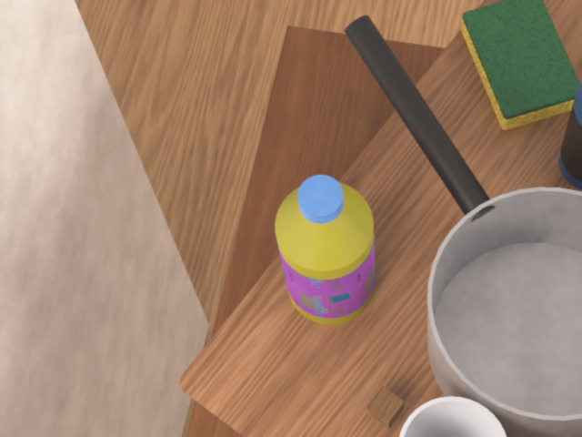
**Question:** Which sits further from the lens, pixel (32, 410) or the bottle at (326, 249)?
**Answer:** pixel (32, 410)

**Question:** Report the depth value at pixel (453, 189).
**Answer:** 90.9 centimeters

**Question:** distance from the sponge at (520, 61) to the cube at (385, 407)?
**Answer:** 30.7 centimeters

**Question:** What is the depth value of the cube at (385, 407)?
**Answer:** 92.4 centimeters

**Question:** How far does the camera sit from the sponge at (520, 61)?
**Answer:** 102.3 centimeters

